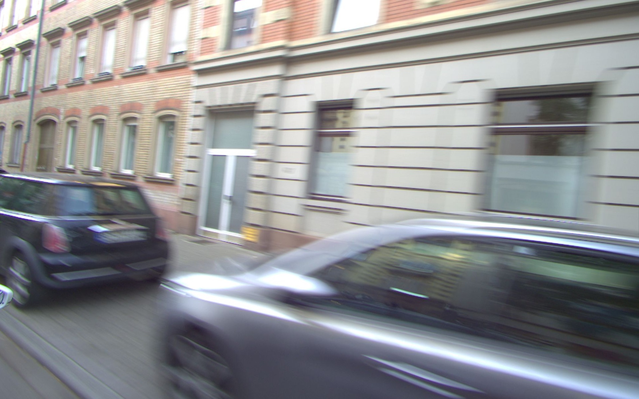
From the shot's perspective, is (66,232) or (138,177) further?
(138,177)

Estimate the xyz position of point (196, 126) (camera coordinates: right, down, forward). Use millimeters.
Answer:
(-3397, -2152, 8959)

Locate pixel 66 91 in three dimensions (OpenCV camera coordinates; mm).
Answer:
(-10426, -4616, 13471)

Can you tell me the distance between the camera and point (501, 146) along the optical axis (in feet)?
19.5

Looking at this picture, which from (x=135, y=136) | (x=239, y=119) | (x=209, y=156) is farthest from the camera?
(x=135, y=136)

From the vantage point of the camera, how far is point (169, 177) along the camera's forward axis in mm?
10141

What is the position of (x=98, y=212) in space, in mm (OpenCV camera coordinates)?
(-2723, 44, 4012)

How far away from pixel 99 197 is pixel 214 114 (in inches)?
193

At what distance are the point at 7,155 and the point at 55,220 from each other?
18382 mm

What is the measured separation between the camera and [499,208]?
5564 mm

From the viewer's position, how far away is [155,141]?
10.4 meters

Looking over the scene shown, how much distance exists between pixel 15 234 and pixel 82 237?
656 mm

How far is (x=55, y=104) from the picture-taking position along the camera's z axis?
14023mm

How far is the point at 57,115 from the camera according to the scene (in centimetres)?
1386

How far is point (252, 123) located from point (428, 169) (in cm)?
456

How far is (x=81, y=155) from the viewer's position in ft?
41.4

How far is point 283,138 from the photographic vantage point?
24.9 ft

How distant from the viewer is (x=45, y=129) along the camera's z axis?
14.8 m

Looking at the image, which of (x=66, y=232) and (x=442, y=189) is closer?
(x=66, y=232)

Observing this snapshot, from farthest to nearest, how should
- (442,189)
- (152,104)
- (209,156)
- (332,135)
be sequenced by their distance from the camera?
(152,104) > (209,156) > (332,135) > (442,189)

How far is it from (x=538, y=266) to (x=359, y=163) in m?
5.28

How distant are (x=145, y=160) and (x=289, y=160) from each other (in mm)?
5696

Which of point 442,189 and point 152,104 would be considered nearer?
point 442,189
